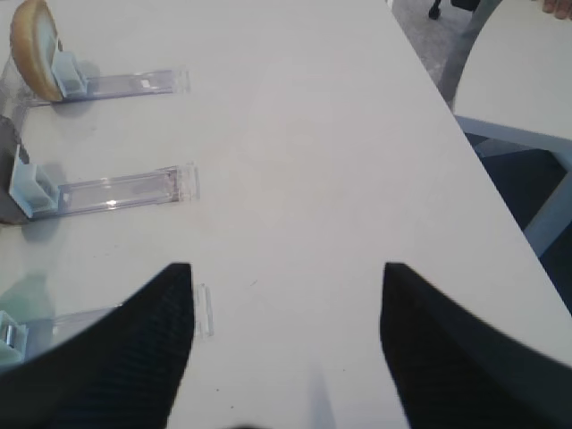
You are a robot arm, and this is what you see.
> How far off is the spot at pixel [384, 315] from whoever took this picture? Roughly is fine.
About 12 centimeters
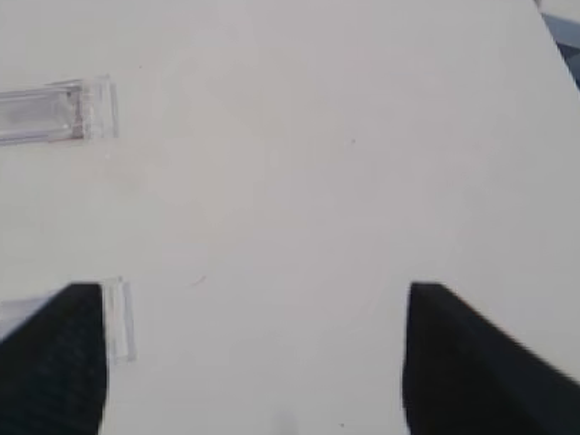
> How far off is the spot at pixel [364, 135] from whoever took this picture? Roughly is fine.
About 39 centimeters
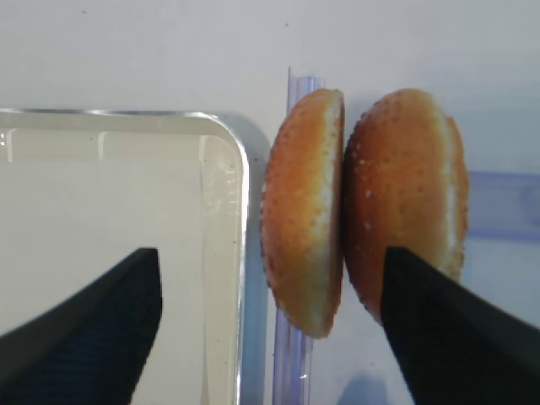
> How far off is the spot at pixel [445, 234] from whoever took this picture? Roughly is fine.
About 12 centimeters
